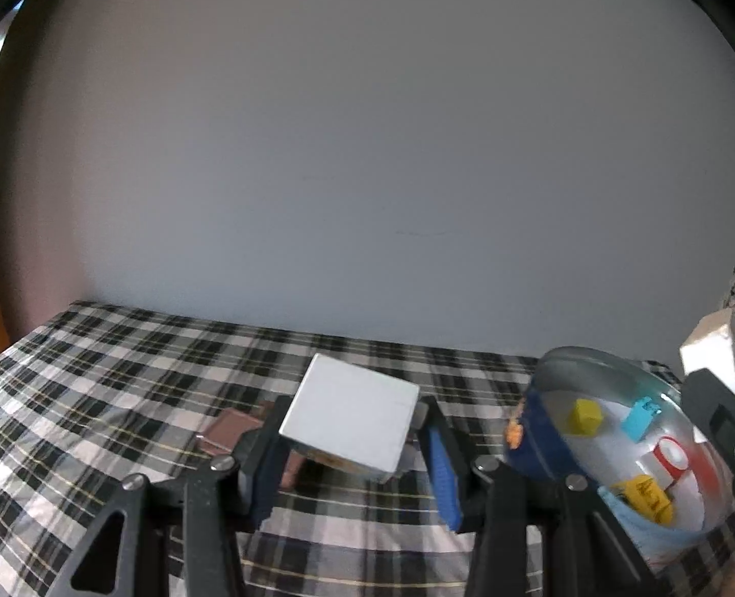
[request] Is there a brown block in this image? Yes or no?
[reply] yes
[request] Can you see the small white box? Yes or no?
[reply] yes
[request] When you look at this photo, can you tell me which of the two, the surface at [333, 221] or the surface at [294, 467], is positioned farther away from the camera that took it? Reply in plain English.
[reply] I'd go with the surface at [333, 221].
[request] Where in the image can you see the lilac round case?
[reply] This photo doesn't show any lilac round case.
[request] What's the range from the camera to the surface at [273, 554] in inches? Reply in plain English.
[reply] 5.0in from the camera.
